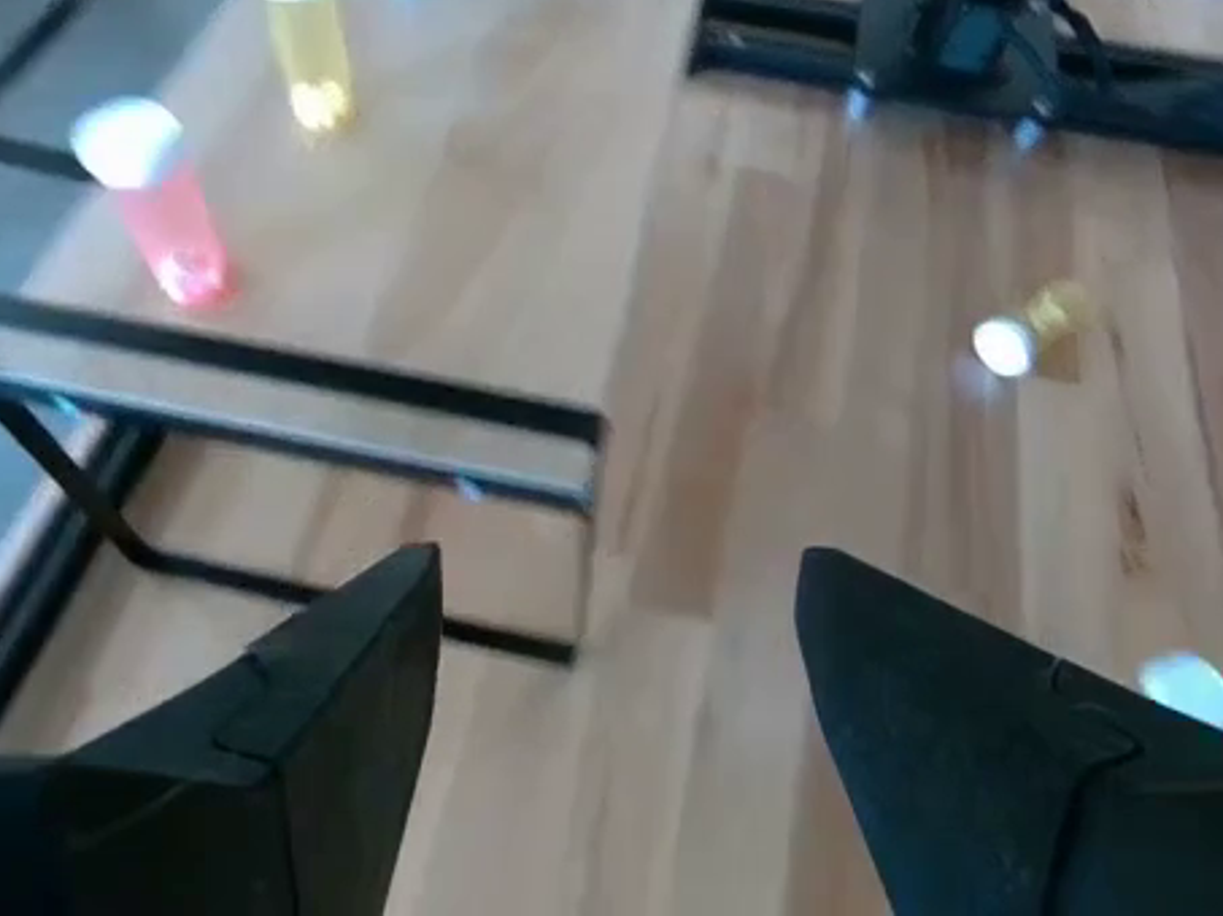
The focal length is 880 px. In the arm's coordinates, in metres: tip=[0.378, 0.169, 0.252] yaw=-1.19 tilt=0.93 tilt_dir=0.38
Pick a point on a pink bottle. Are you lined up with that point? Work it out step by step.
Pink bottle: at (128, 133)
Spot straight below the gripper: (592, 874)
Offset right in the picture ≈ -0.127 m
Offset up in the picture ≈ 0.155 m
Picture right, in the arm's axes = (cos(yaw), sin(yaw)) = (cos(-1.19), sin(-1.19)) = (0.372, -0.928)
Picture up, in the arm's axes = (-sin(yaw), cos(yaw)) = (0.928, 0.372)
Move = offset right * picture right + offset up * picture up = -0.127 * (0.372, -0.928) + 0.155 * (0.928, 0.372) = (0.097, 0.176) m
Goal = tip + move = (0.378, 0.169) + (0.097, 0.176) = (0.475, 0.345) m
Distance to move = sqrt(0.097^2 + 0.176^2) = 0.201 m
Lined up (within 0.02 m)? 0.201 >= 0.02, so no
